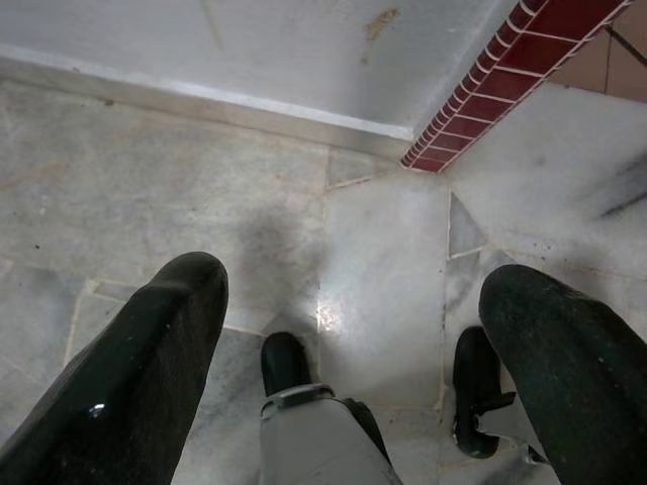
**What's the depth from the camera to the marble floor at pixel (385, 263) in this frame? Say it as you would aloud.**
twenty-six inches

